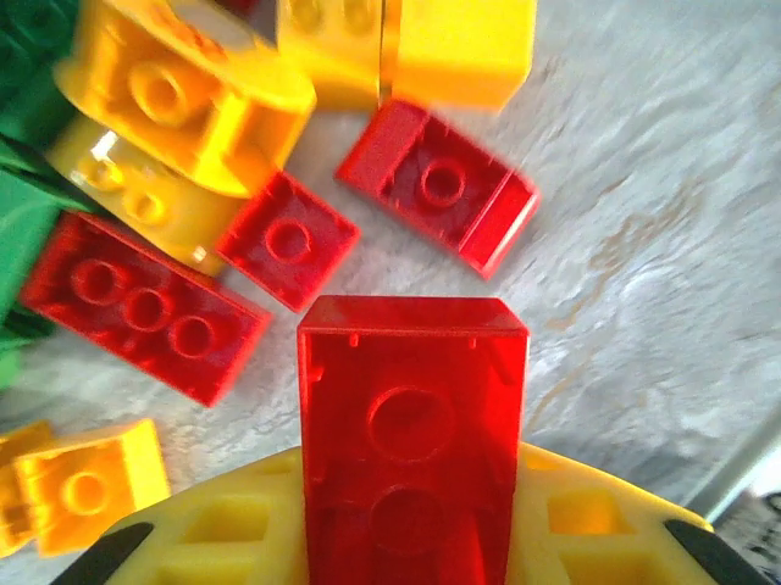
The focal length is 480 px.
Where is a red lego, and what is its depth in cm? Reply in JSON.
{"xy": [410, 380], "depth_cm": 6.2}
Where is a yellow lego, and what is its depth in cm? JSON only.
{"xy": [82, 482], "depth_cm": 14.4}
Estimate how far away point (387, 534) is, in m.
0.065
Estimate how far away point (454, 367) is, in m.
0.061
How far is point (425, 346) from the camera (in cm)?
6.1
